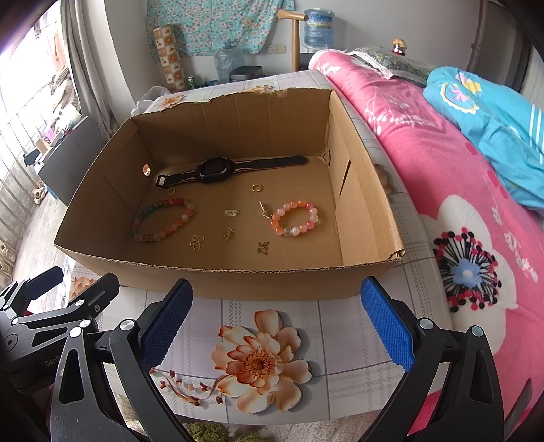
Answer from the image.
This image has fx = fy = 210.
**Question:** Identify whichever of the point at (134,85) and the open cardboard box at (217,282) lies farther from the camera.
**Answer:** point at (134,85)

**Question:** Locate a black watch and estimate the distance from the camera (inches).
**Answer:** (217,169), 10.9 in

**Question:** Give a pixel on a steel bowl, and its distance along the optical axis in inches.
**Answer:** Not in view

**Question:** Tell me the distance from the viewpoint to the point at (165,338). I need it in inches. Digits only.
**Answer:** 2.6

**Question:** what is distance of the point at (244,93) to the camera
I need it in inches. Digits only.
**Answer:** 8.7

